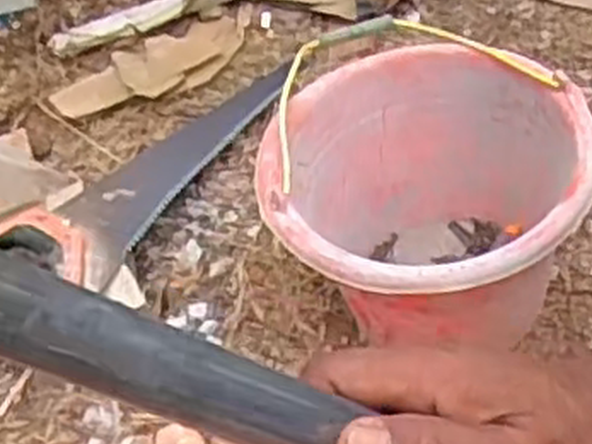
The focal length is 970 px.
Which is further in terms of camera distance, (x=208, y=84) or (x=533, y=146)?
(x=208, y=84)

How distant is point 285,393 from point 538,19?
3.701 ft

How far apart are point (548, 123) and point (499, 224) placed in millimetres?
170

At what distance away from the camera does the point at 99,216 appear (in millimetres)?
1097

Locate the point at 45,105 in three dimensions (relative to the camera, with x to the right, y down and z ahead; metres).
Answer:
(-0.333, -0.158, 1.360)

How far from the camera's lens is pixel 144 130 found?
4.299 ft

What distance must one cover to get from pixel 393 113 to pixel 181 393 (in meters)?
0.71

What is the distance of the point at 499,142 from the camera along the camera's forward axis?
3.149ft

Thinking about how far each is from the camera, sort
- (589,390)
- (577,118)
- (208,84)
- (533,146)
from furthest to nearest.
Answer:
1. (208,84)
2. (533,146)
3. (577,118)
4. (589,390)

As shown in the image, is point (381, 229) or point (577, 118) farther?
point (381, 229)

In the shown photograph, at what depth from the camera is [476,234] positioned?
1.01 m

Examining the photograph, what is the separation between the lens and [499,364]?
322mm

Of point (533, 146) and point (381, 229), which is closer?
point (533, 146)

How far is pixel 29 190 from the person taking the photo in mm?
1222

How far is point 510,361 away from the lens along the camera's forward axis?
1.059 ft

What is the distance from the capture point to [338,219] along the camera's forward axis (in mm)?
1024

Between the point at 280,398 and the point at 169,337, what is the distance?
0.04 m

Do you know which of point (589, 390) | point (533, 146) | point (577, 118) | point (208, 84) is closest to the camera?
point (589, 390)

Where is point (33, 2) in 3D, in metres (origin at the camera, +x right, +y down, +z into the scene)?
(-0.425, -0.360, 1.653)

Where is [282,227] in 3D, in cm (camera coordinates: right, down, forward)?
(-1.0, 0.5, 81.6)

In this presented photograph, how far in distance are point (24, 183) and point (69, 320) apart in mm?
979

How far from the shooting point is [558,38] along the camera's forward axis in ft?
4.16

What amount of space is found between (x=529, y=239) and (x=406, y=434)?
1.490 ft
